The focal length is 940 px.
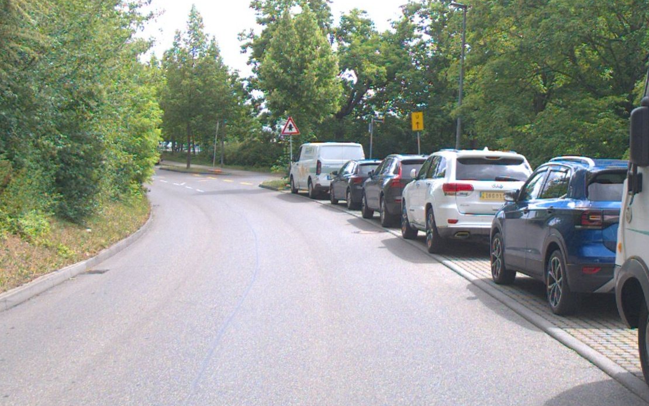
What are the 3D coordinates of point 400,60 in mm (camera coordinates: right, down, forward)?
(4713, -8452, 58386)

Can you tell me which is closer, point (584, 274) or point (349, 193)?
point (584, 274)

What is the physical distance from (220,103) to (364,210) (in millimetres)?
35526

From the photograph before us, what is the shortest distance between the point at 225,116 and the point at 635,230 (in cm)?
5436

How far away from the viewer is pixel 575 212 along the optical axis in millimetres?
9346

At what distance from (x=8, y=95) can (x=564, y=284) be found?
8946mm

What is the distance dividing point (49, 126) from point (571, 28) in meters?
13.6

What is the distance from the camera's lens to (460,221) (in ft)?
50.6

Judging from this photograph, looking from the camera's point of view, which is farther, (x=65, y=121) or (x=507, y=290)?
(x=65, y=121)

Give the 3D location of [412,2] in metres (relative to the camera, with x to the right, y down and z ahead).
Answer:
(5.72, -12.38, 60.73)

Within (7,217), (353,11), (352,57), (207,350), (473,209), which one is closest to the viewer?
(207,350)

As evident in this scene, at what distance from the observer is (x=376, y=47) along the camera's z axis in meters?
59.0

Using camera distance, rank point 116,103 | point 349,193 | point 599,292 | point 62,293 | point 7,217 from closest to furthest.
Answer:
point 599,292
point 62,293
point 7,217
point 116,103
point 349,193

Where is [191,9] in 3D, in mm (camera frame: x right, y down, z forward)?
(-8298, -11561, 59318)

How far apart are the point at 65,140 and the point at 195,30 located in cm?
4221

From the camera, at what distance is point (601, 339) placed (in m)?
8.20

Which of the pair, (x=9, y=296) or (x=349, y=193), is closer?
(x=9, y=296)

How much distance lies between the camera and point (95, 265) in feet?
49.8

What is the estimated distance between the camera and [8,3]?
43.9 ft

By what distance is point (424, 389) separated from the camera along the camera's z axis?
675 cm

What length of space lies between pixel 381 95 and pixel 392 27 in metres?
7.20

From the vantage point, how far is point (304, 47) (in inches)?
1647

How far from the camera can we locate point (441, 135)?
67434mm
